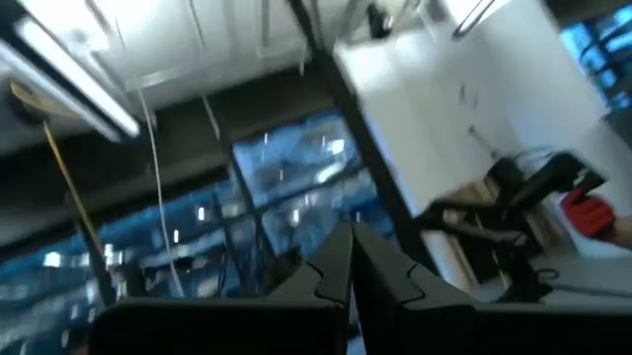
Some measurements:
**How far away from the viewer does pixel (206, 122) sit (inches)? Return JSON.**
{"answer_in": 132.1}

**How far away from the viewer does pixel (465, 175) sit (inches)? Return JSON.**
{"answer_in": 120.9}

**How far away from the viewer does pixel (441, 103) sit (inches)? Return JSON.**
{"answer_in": 124.4}

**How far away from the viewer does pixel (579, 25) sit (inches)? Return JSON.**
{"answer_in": 113.3}

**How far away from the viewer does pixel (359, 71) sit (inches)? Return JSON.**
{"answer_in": 130.9}

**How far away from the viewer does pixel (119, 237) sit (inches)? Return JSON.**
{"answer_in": 119.0}

